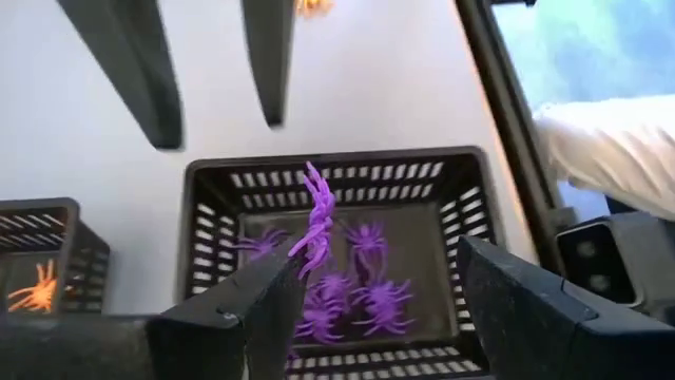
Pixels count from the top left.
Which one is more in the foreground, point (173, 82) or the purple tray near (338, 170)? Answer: Point (173, 82).
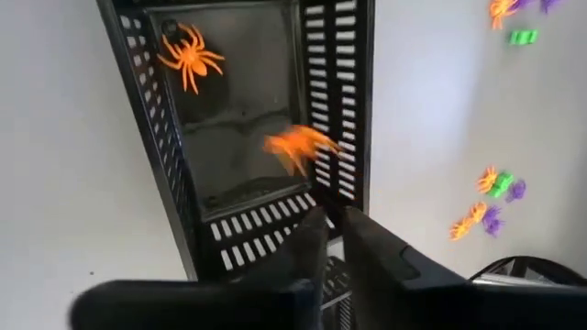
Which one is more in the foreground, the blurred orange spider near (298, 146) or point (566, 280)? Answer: The blurred orange spider near (298, 146).
